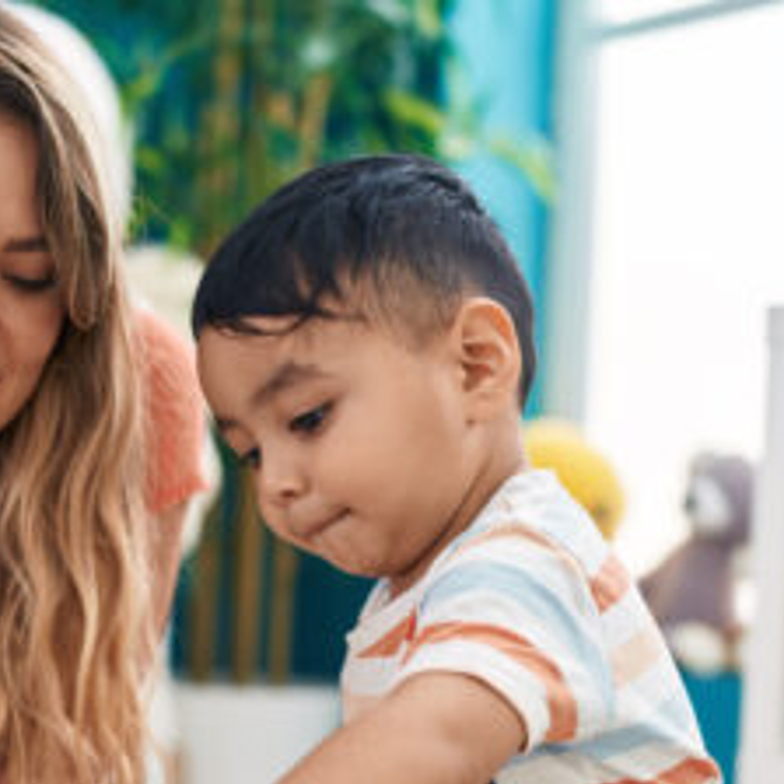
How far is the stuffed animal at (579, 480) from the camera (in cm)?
271.1
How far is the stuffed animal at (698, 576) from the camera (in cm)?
269.1
